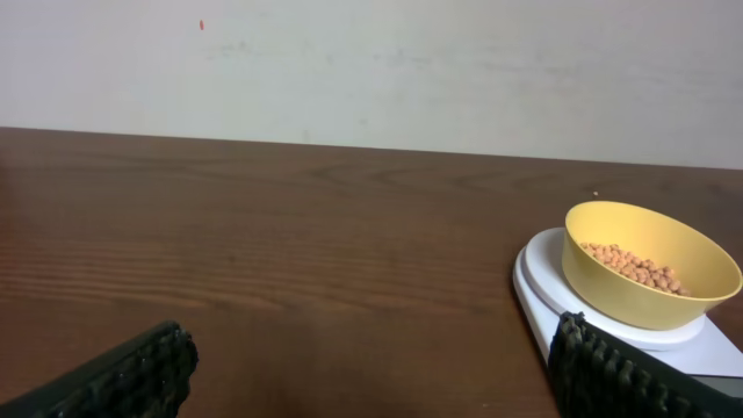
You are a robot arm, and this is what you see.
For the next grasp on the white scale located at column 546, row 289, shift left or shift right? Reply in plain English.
Easy: right.
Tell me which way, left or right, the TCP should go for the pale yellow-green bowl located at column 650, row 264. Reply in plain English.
Pretty sure it's right.
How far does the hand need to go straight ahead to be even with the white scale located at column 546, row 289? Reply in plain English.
Around 17.5 centimetres forward.
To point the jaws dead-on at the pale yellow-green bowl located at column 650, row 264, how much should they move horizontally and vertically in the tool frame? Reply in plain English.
It's 24.1 centimetres right and 11.4 centimetres down.
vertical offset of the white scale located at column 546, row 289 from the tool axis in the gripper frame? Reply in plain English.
Go 12.1 centimetres down.
